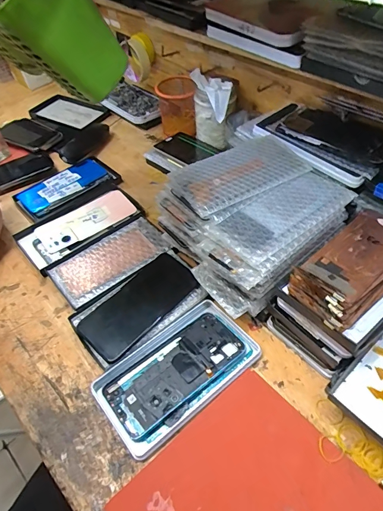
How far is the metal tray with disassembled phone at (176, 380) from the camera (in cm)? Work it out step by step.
Edge pixels: (112, 427), (237, 323)
Physical size parallel to the image plane ~ 19.2 cm
Size in the image = sqrt((237 - 112)**2 + (427 - 323)**2) = 163 px
Focal length ~ 360 px
Distance from the camera = focal length * physical size / size in the image = 360 * 19.2 / 163 = 42.4 cm
